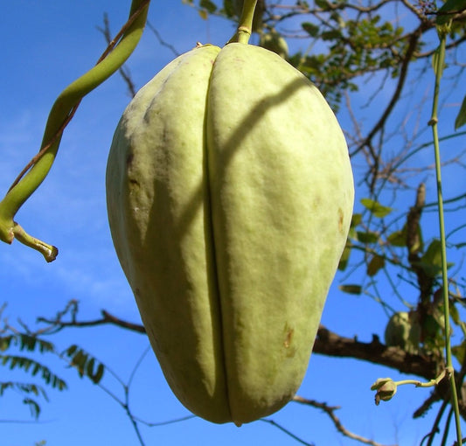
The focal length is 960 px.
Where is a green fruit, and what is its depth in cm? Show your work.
Pixel: (230, 224)
Opposite edges: (227, 45), (238, 423)
Size in pixels = sqrt((238 - 227)^2 + (423 - 45)^2) = 378 px
Actual size: about 12.0 cm
Depth = focal length * actual size / size in pixels = 960 * 12.0 / 378 = 30.5 cm
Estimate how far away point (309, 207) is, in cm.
30.3
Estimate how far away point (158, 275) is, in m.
0.30
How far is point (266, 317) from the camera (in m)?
0.30
